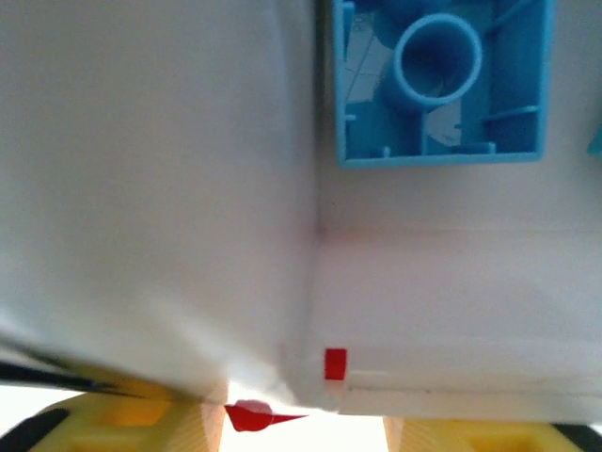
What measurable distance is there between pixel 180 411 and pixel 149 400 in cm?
1.1

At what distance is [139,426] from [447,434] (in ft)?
0.160

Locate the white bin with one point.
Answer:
[141,188]

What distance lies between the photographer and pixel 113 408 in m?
0.066

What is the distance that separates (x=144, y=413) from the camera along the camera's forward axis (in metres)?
0.069

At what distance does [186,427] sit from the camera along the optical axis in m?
0.061

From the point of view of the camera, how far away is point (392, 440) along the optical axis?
8.1 cm

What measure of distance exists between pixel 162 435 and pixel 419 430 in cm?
4.3

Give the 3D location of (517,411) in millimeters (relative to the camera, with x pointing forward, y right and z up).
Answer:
(63, 37, -31)

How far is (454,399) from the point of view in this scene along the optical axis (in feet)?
0.218

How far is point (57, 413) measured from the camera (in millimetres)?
62

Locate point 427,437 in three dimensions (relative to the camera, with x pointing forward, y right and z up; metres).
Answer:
(0.060, 0.021, -0.034)

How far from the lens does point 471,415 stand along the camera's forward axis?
0.064 meters

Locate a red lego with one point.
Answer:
[249,414]

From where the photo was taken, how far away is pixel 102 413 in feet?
0.206

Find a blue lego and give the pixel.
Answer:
(437, 85)
